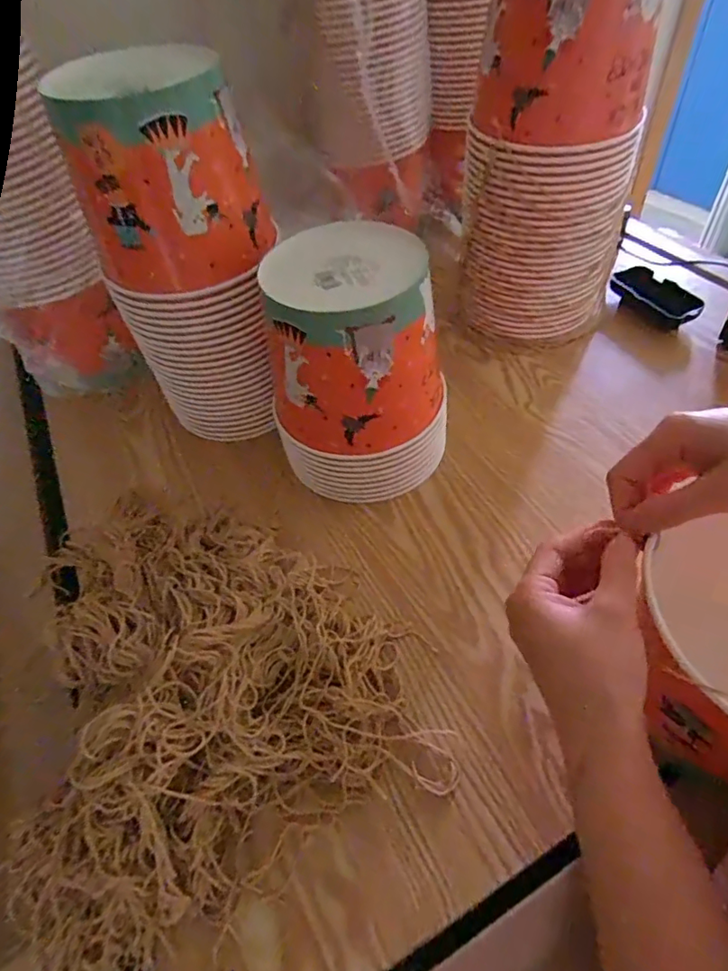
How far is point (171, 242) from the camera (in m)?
0.405
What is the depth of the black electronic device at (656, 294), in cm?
61.1
